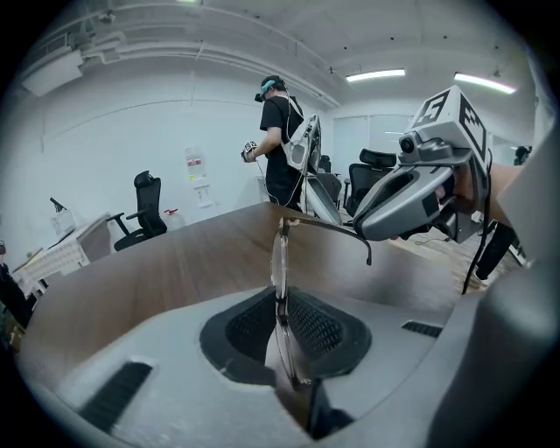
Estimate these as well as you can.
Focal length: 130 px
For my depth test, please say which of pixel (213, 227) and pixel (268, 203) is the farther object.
Pixel (268, 203) lies farther out.

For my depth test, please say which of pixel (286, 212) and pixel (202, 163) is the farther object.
Pixel (202, 163) lies farther out.

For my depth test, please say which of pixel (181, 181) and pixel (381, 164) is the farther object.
Pixel (181, 181) lies farther out.

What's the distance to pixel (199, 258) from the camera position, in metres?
It's about 0.301 meters away.

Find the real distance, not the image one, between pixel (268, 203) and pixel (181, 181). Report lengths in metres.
That's roughly 1.769 meters.

